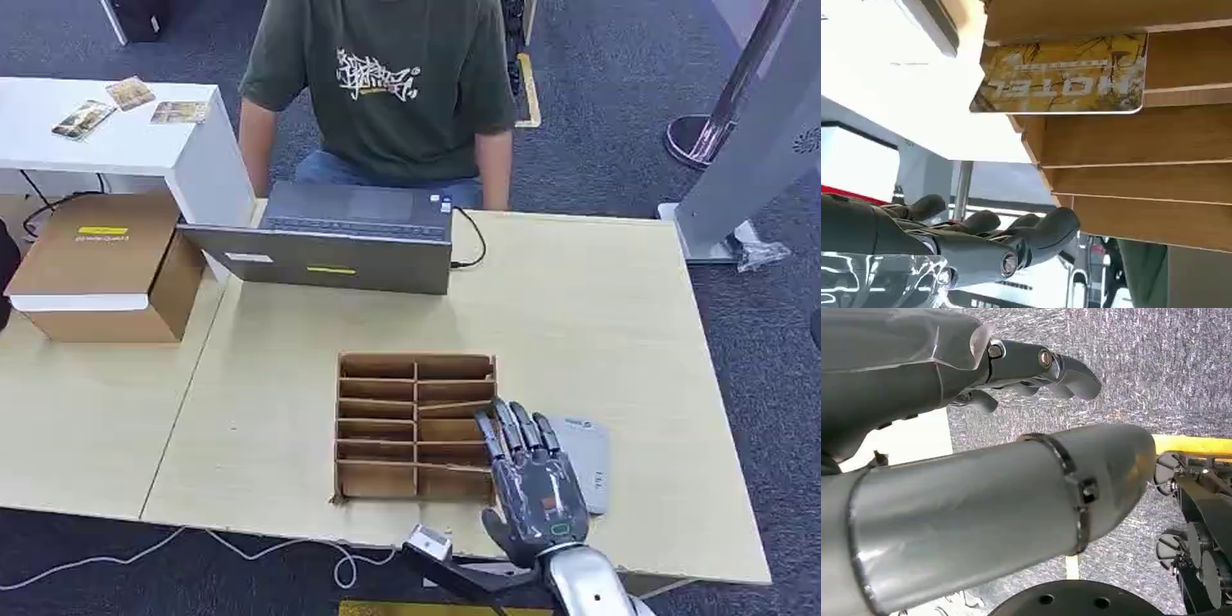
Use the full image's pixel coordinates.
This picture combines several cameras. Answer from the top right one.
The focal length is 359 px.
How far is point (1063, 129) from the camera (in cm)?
20.6
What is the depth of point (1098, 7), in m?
0.129
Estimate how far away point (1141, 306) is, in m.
0.693
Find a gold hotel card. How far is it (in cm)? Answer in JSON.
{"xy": [1063, 75], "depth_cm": 12.1}
